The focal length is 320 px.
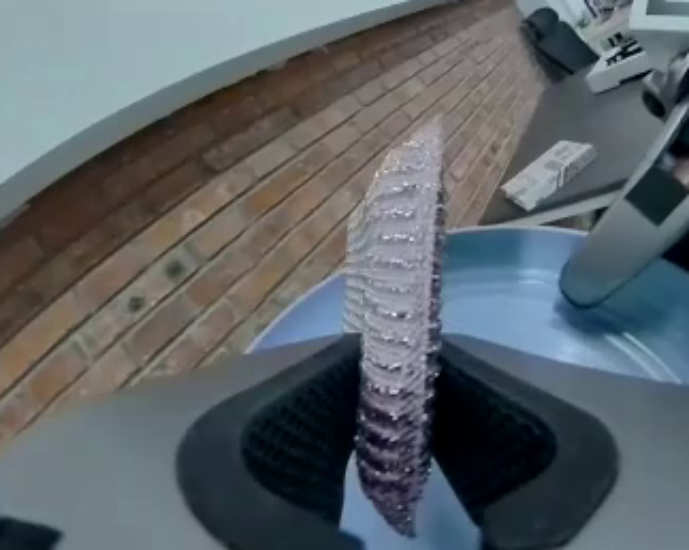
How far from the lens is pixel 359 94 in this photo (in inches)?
29.72

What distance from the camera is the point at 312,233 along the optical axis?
2.181ft

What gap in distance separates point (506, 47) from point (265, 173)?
1512 mm

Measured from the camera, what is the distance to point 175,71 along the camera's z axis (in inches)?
16.30

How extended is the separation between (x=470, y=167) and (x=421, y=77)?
341mm

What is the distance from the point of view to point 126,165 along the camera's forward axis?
1.641 feet

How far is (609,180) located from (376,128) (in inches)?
23.43

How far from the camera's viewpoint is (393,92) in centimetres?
81.7

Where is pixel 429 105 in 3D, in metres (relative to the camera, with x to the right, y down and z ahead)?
(0.263, -0.524, 0.886)

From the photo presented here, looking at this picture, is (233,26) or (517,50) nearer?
(233,26)

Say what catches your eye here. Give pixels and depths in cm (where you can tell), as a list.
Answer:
- scrubber [395,301]
- plate [647,344]: 11.8 cm

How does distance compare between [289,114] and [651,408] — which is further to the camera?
[289,114]

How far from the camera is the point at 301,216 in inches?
25.81

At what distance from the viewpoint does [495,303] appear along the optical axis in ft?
0.522

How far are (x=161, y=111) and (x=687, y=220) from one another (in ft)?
2.096

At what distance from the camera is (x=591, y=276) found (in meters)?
0.120

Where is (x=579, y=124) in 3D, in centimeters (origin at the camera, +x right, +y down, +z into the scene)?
(80.3, -47.5, 84.2)
